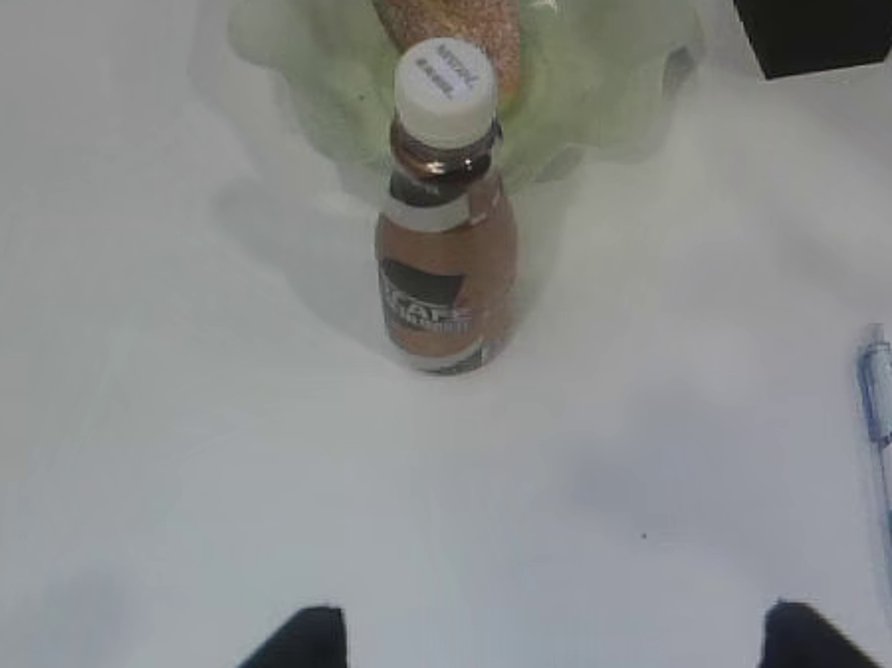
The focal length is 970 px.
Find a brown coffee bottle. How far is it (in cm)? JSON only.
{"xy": [445, 226], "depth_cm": 34.6}
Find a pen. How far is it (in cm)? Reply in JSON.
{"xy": [885, 419], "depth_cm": 44.5}
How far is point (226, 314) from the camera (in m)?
0.448
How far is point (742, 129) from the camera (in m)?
0.516
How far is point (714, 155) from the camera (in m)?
0.508
